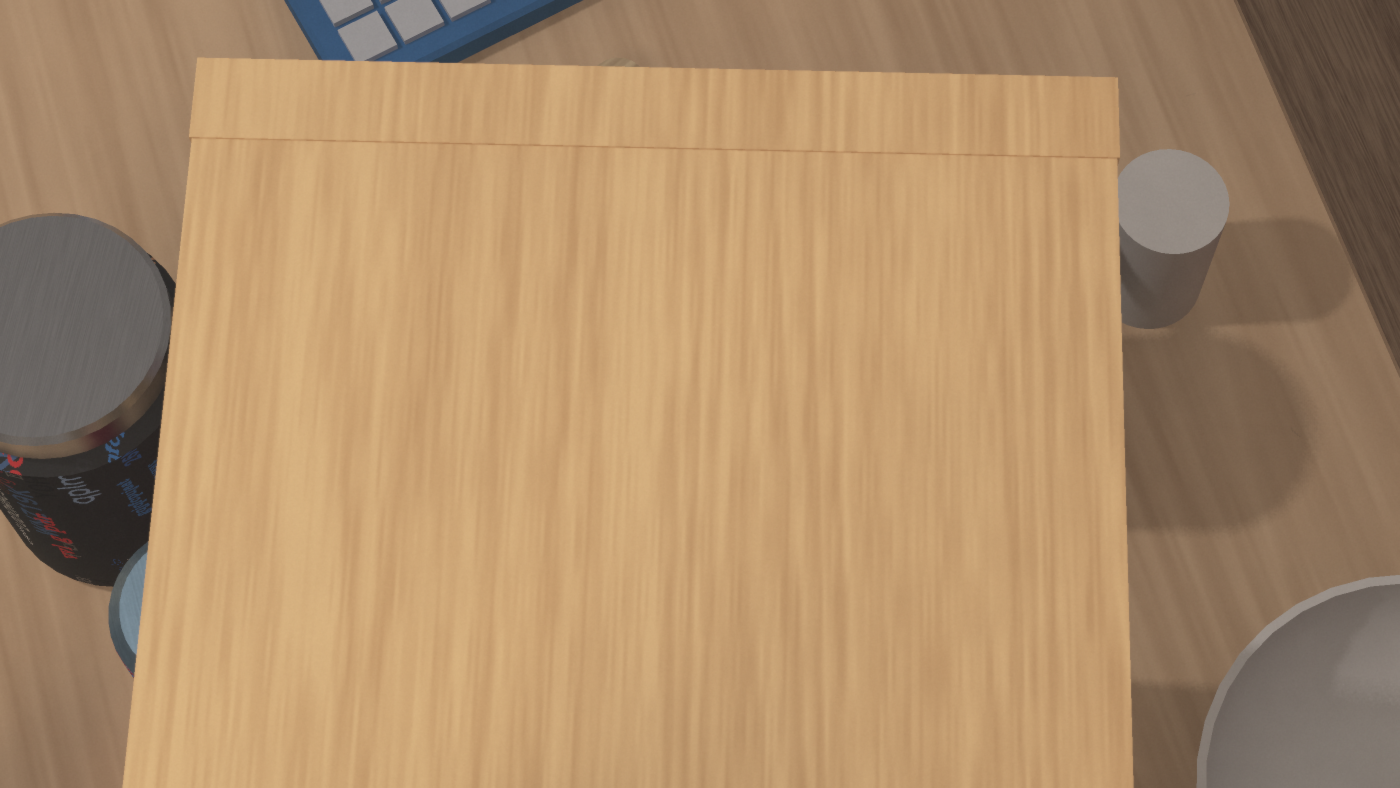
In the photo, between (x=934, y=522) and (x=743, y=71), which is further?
(x=743, y=71)

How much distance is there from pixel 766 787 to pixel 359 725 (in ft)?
0.25

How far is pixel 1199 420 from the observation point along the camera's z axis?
1.00 m

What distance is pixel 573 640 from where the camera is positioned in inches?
21.10

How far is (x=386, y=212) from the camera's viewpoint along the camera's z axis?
0.57m

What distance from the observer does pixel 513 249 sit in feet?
1.86

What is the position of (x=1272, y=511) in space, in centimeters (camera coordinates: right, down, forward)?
(19.6, 4.0, 98.8)

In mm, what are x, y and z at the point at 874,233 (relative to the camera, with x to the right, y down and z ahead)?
(34, -31, 566)

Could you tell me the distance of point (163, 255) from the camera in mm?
1028

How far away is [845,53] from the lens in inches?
41.55

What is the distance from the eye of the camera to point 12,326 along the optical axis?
87.3 cm

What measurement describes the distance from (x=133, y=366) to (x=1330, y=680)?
40.1 centimetres

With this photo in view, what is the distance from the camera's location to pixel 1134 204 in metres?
0.96

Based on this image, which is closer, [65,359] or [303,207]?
[303,207]

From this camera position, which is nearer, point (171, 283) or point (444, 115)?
point (444, 115)

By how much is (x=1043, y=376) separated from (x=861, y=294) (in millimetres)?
39

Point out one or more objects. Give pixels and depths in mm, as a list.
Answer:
- cylinder (1167, 234): 957 mm

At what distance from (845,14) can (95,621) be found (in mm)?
347
